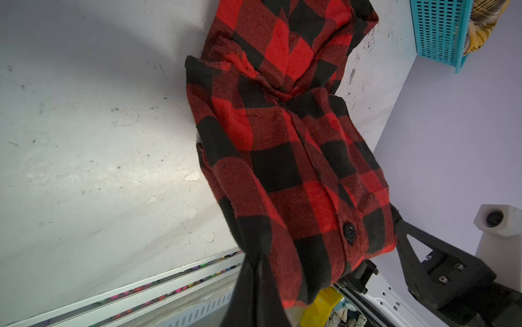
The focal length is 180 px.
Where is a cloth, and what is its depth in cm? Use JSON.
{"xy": [292, 172], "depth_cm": 15.3}
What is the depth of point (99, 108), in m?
0.14
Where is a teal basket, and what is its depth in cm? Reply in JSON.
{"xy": [441, 17], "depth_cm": 38.1}
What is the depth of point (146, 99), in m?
0.15
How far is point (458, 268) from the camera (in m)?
0.20
